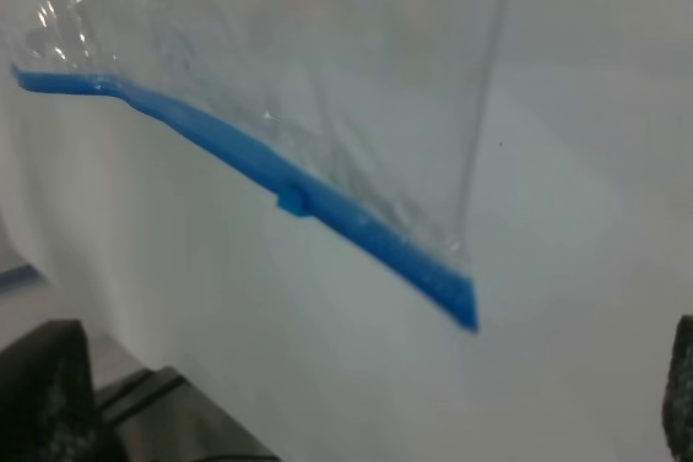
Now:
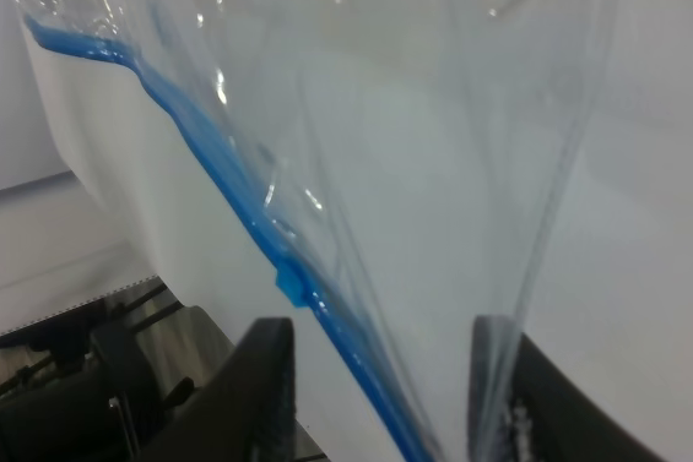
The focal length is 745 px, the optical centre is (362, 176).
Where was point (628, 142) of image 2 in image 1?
[551, 81]
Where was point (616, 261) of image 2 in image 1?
[551, 186]
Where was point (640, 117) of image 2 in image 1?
[558, 57]
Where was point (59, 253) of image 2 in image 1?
hidden
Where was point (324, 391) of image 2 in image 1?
[296, 411]
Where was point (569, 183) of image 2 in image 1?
[509, 128]
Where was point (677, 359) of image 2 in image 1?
[607, 258]
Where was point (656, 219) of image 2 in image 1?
[578, 140]
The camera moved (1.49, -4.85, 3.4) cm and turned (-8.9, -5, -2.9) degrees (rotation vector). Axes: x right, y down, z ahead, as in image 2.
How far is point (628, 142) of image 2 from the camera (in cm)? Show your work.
In image 1: (551, 81)
Lens distortion: small
Without the rotation = (551, 81) rotated by (8.9, 5, 2.9) degrees = (637, -32)
Disparity in y = -32 - 142 = -174 px
Pixels from centre = -32 - 176 = -208 px
Depth = (focal length * move down - pixels from centre * move ahead) / disparity = (745 * (-4.85) - (-208) * 3.4) / (-174) = (-3613.25 - (-707.2)) / (-174) = -2906.05 / (-174) = 16.7 cm
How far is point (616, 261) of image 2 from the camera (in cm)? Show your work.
In image 1: (551, 186)
Lens distortion: small
Without the rotation = (551, 186) rotated by (8.9, 5, 2.9) degrees = (626, 80)
Disparity in y = 80 - 261 = -181 px
Pixels from centre = 80 - 176 = -96 px
Depth = (focal length * move down - pixels from centre * move ahead) / disparity = (745 * (-4.85) - (-96) * 3.4) / (-181) = (-3613.25 - (-326.4)) / (-181) = -3286.85 / (-181) = 18.2 cm
